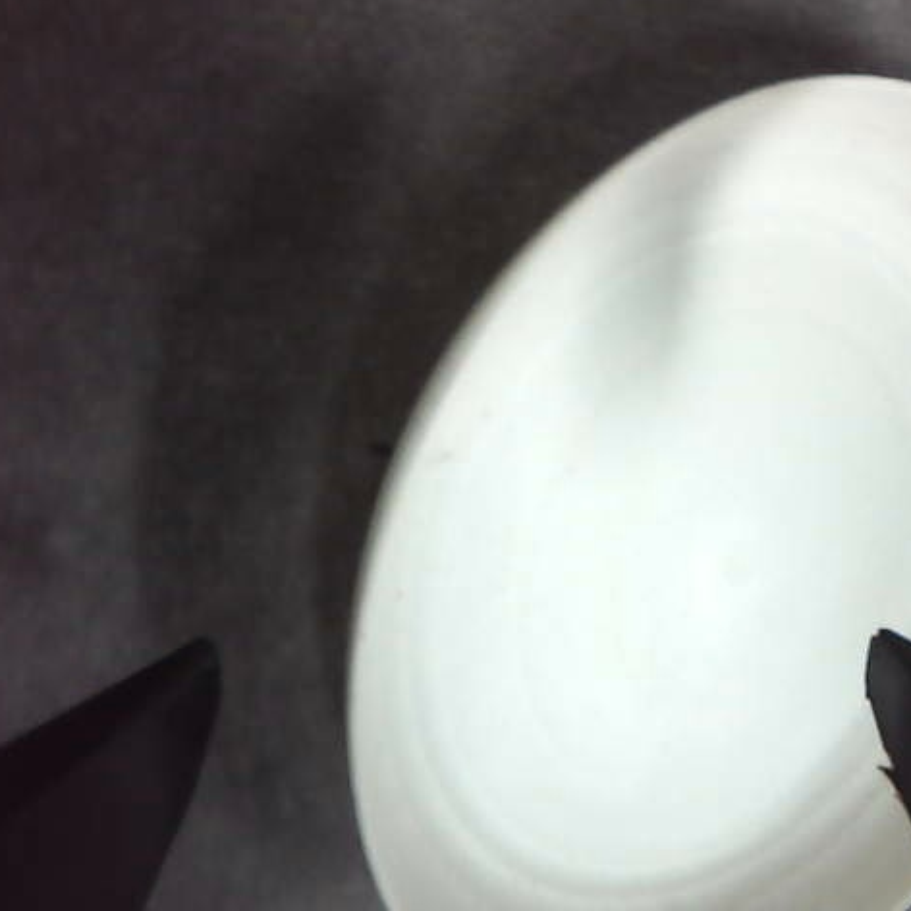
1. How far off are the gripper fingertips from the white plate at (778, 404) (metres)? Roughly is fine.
roughly 0.10 m
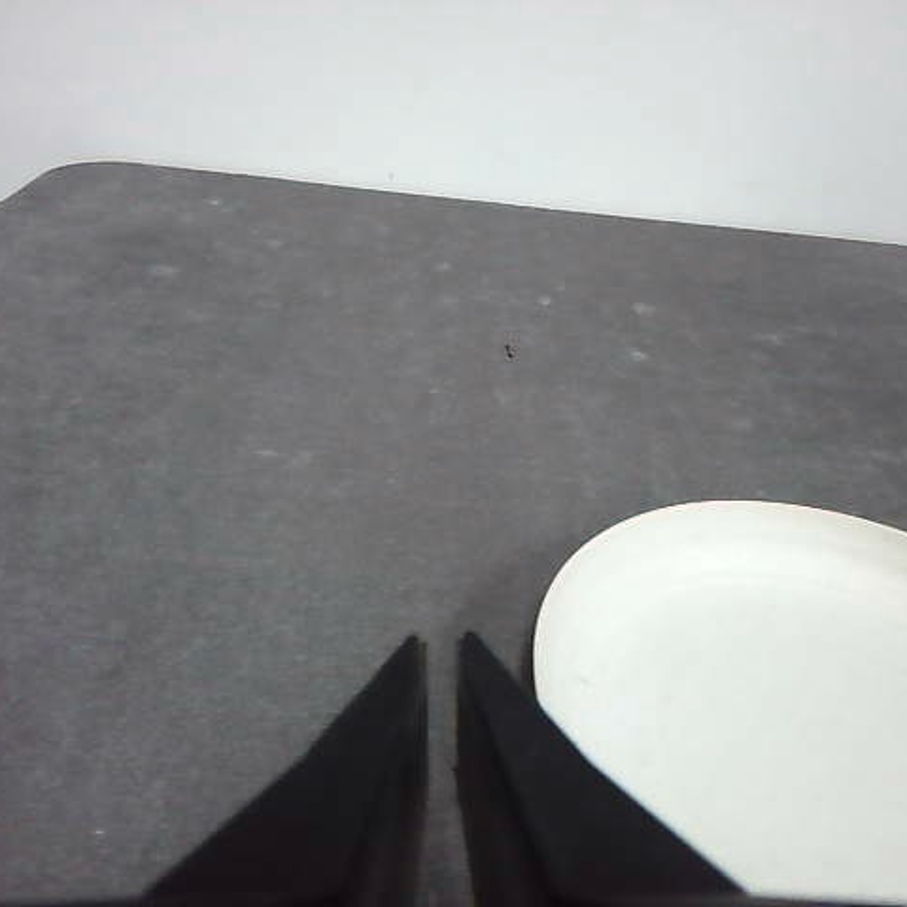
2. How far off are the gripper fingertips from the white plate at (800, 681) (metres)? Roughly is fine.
roughly 0.21 m
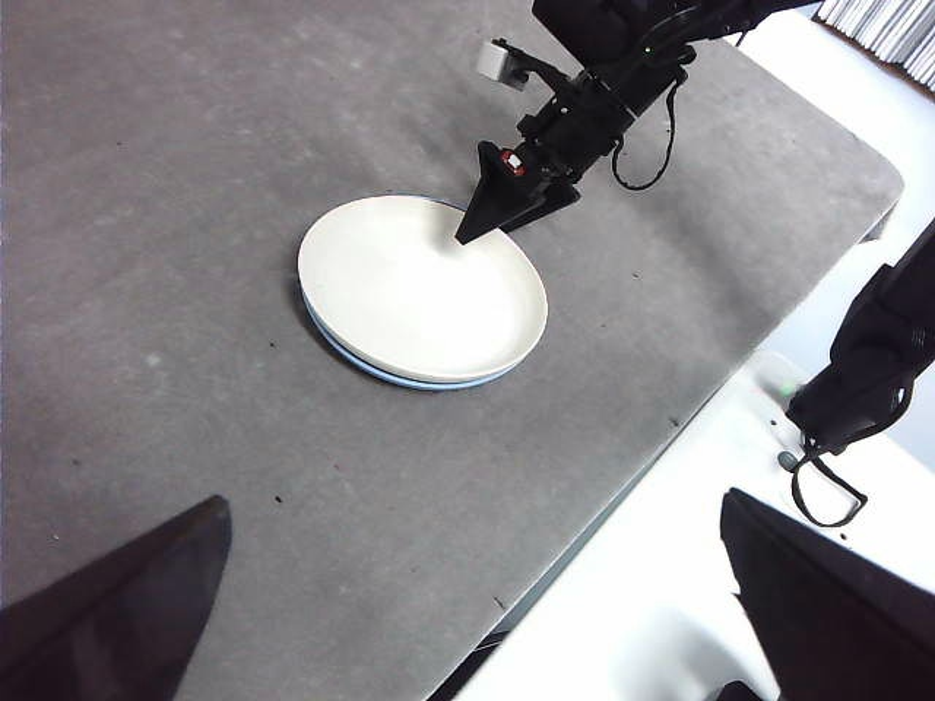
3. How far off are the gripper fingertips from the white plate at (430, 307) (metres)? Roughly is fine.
roughly 0.43 m
